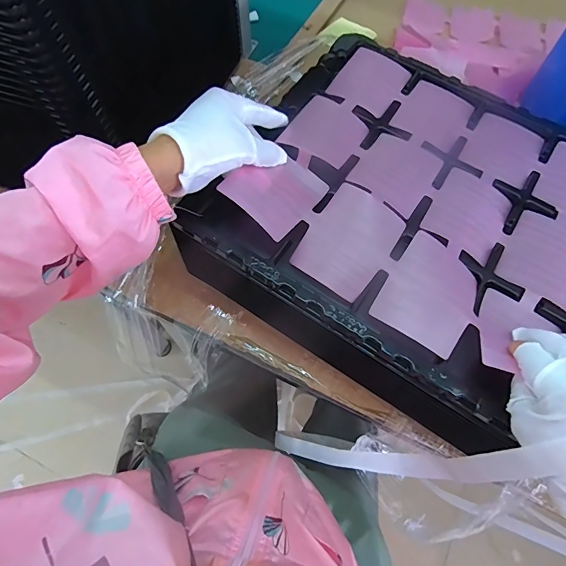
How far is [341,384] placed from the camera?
1.296 feet

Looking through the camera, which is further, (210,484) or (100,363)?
(100,363)

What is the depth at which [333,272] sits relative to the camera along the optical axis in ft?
1.13

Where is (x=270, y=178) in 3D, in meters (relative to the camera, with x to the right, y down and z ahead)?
(-0.012, -0.096, 0.354)

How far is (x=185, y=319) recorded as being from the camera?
42.0cm

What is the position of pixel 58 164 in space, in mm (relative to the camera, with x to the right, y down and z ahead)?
(-153, -80, 262)

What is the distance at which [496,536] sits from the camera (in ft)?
3.21

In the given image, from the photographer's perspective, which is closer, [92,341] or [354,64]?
[354,64]

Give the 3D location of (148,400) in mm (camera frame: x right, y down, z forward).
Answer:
(-379, 331, 1086)

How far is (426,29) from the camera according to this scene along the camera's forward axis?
644 millimetres

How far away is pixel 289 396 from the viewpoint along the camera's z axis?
1073 millimetres

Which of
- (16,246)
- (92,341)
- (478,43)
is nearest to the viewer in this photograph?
(16,246)

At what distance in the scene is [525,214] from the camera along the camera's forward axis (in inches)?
14.88

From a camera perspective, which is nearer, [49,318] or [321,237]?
[321,237]

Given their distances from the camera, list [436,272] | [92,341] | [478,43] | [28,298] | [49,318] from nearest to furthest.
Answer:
[28,298], [436,272], [478,43], [49,318], [92,341]

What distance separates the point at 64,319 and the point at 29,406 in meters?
0.26

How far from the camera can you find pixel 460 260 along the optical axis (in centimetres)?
33.6

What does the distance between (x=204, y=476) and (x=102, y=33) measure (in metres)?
0.43

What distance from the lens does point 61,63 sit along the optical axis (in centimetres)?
28.2

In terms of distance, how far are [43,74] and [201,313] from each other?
0.25 metres

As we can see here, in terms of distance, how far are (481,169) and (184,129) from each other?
298 mm

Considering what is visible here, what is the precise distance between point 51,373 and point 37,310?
1086 mm

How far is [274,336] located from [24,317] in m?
0.23
